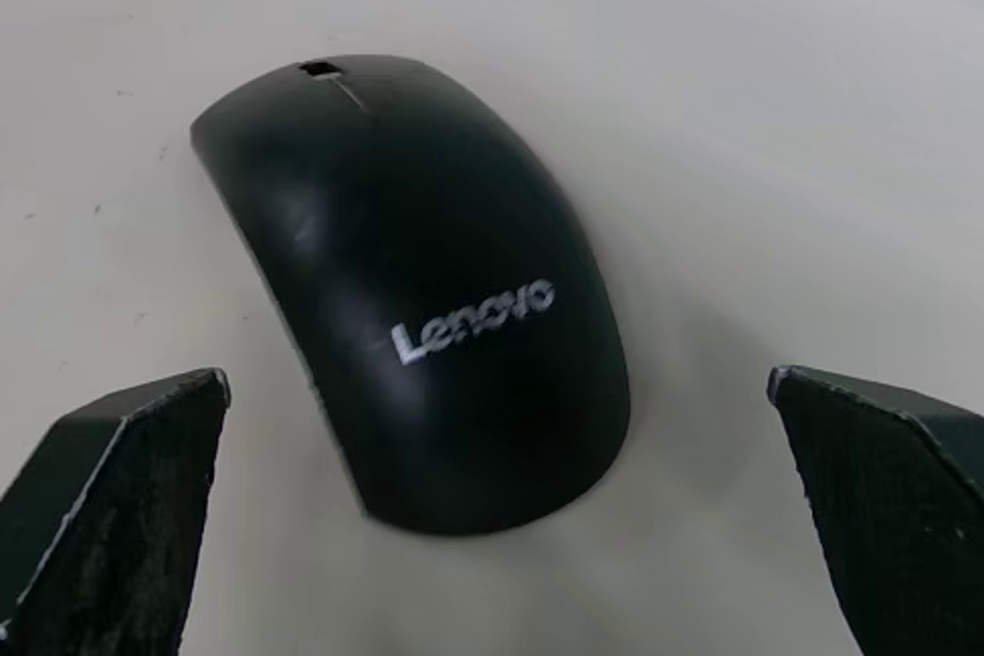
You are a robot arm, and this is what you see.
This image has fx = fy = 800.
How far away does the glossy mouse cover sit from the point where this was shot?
12.7 cm.
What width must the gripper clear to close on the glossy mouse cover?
5.3 cm.
